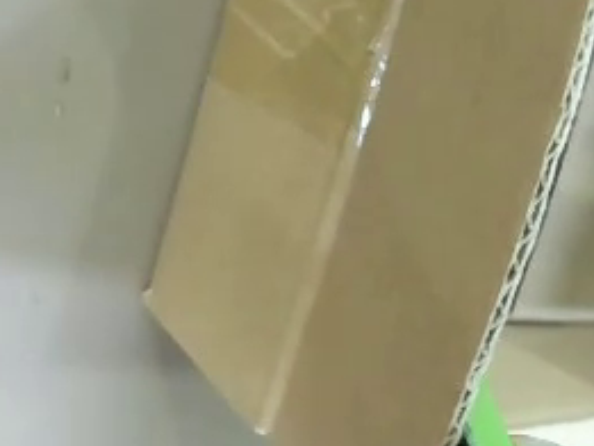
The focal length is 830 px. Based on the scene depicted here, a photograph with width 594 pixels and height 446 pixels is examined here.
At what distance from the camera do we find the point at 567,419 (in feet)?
1.163

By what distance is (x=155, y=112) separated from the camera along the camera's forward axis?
1.024 ft

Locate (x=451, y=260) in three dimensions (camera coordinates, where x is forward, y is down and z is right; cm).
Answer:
(13.5, 0.6, 2.6)

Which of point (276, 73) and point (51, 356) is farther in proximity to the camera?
point (51, 356)

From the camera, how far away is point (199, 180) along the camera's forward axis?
312 millimetres

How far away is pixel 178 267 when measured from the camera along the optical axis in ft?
1.027

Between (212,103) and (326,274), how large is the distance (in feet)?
0.392

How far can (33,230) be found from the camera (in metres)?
0.303

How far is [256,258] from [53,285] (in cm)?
10.4

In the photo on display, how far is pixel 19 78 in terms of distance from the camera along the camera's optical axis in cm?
27.9

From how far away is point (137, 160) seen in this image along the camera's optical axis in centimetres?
31.5

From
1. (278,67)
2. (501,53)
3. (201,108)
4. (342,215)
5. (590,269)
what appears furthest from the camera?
(590,269)

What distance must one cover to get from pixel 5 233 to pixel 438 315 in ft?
0.685

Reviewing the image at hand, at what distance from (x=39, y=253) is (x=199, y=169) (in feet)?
0.229

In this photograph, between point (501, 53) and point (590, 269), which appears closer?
point (501, 53)

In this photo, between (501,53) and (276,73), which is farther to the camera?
(276,73)

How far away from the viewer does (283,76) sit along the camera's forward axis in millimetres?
254

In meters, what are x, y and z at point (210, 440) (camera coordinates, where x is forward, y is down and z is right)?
(0.387, 0.105, -0.039)

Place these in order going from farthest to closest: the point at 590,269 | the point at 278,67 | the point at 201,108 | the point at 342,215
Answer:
the point at 590,269 → the point at 201,108 → the point at 278,67 → the point at 342,215

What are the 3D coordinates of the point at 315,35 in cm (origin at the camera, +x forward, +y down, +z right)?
(24.0, -5.5, 0.6)

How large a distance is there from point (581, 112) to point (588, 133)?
0.048 feet

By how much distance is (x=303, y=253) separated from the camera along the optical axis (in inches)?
9.11

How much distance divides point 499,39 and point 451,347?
0.050 meters
